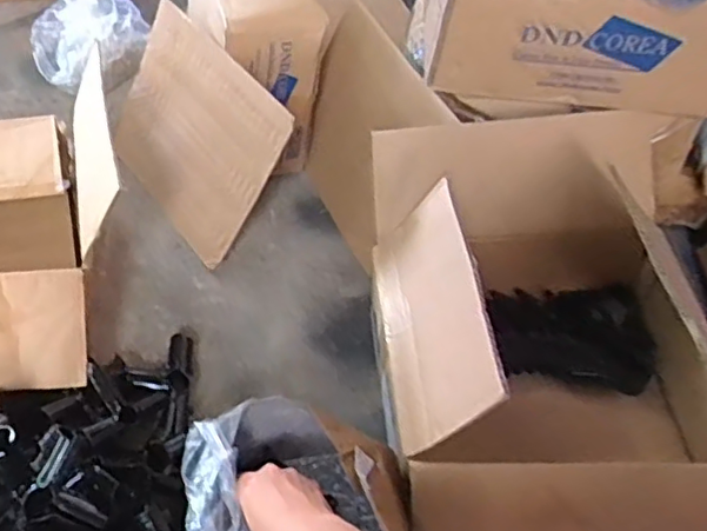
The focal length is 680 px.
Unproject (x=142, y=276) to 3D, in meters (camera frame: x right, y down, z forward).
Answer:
(-0.292, 0.015, 0.908)

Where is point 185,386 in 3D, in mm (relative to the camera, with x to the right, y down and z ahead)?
(-202, 143, 796)

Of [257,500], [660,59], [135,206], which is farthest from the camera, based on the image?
[135,206]

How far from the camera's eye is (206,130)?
92.1 cm

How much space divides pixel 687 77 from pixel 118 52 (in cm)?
79.7

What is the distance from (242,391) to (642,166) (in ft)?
1.75

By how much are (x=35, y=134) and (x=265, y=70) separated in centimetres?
32.3

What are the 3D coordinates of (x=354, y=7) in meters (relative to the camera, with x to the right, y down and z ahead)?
(-0.004, -0.366, 0.972)

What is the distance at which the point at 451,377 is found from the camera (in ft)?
2.23

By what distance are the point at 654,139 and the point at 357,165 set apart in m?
0.38

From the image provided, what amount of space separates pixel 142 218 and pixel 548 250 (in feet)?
1.78

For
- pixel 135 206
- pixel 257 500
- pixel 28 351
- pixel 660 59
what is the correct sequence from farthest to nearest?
pixel 135 206
pixel 660 59
pixel 28 351
pixel 257 500

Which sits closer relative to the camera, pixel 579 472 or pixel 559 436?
pixel 579 472

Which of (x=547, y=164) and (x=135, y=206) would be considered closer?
(x=547, y=164)

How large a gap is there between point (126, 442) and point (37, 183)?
352 mm

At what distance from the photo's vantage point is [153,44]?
3.126ft

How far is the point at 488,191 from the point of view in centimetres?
89.1

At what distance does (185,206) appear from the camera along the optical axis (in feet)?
3.13

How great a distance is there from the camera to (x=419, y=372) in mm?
723

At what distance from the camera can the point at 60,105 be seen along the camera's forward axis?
107.5 centimetres

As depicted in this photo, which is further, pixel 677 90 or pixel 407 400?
pixel 677 90

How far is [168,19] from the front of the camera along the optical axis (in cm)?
92.0

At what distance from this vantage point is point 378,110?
0.99 m
